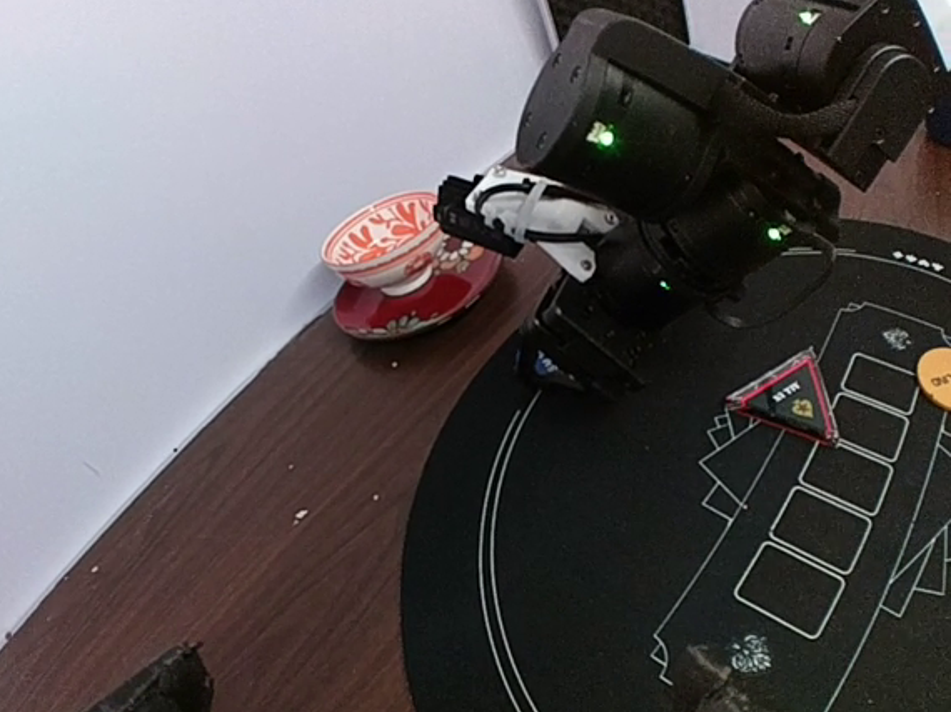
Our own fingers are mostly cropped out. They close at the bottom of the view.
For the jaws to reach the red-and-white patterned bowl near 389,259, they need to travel 1.5 inches to the left, 0.4 inches up and 14.4 inches forward.
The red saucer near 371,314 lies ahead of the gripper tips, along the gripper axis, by 15.9 inches.
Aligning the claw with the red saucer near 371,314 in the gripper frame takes 2.3 inches to the left and 1.8 inches down.
